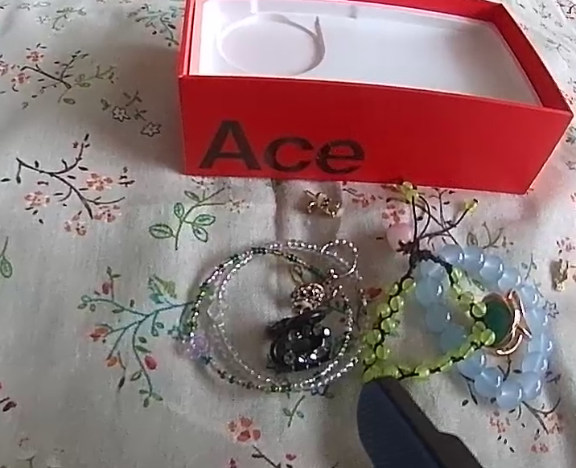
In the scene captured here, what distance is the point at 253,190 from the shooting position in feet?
0.725

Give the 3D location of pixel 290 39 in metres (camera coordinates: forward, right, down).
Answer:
(0.230, 0.005, -0.094)

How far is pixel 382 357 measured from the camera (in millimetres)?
179

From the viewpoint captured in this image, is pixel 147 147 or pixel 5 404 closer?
pixel 5 404

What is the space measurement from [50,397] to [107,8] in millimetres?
255

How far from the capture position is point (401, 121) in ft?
0.647

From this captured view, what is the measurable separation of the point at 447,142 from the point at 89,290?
0.163 meters

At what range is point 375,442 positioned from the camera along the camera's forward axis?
0.345 ft

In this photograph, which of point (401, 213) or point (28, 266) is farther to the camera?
point (401, 213)

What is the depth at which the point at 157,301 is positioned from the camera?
7.12 inches

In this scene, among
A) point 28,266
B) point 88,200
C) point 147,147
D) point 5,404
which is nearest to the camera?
point 5,404

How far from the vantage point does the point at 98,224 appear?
0.632 feet

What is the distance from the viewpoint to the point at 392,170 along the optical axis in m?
0.222

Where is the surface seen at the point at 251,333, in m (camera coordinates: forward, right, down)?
(0.183, -0.013, 0.037)

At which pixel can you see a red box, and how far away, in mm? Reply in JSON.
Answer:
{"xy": [368, 139], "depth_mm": 206}

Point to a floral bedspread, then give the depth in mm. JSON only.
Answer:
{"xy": [6, 236], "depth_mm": 179}

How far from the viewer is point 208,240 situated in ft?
0.660

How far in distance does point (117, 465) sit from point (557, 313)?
19.8 centimetres

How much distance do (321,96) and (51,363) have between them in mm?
142
